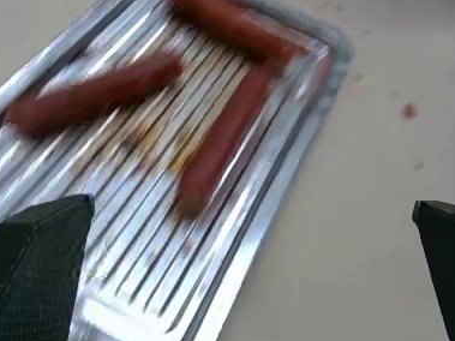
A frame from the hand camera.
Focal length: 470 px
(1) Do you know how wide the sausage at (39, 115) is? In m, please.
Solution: Roughly 0.016 m.
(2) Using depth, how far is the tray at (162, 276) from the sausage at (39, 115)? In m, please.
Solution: Estimated: 0.089 m.
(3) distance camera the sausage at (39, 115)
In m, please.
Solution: Depth: 0.205 m.
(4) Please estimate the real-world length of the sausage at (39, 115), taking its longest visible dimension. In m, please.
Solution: It measures roughly 0.084 m.
